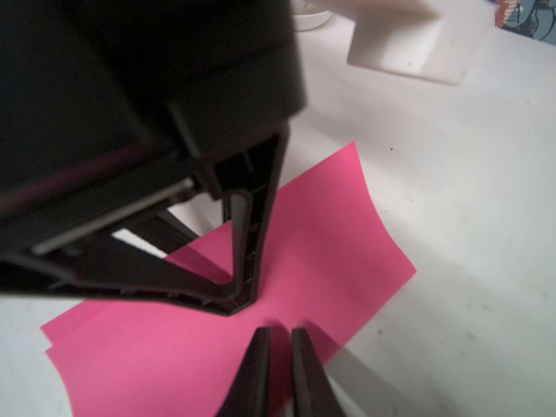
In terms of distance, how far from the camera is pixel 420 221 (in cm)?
13.4

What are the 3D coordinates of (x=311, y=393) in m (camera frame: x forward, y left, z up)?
(0.063, -0.009, -0.046)

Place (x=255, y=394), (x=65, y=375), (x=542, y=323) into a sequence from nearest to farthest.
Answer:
1. (x=255, y=394)
2. (x=65, y=375)
3. (x=542, y=323)

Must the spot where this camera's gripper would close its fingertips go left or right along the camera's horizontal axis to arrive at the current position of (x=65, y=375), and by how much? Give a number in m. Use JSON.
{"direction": "left", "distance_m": 0.080}

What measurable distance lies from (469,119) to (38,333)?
29.7 cm

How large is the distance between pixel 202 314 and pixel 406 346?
89mm

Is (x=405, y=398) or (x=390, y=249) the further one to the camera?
(x=390, y=249)

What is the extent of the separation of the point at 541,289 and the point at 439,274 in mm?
51

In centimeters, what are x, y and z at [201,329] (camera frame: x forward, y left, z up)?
(9.9, 3.2, -4.7)

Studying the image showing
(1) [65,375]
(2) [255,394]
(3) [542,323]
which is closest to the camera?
(2) [255,394]

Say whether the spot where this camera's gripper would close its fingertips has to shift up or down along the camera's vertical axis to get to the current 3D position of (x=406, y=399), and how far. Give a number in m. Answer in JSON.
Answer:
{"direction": "down", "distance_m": 0.019}

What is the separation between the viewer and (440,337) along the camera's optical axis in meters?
0.103

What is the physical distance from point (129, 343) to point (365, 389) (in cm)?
9.5

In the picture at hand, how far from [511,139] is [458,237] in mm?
118

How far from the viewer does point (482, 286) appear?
0.116 m

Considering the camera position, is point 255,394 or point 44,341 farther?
point 44,341

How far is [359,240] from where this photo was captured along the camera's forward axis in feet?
0.406

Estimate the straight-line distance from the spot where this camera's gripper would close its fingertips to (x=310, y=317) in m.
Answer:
0.017

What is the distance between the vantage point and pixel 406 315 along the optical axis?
4.20 inches

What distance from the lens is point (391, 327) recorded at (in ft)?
0.341

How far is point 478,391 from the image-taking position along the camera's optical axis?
0.093m

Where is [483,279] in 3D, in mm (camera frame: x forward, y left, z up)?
(118, -104, -33)

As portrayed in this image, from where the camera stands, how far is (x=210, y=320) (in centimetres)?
10.1

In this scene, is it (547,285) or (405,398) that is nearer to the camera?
(405,398)

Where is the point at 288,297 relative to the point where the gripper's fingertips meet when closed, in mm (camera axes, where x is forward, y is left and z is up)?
(12, -4, 12)

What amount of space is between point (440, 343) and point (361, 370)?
0.124 feet

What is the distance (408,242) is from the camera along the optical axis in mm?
126
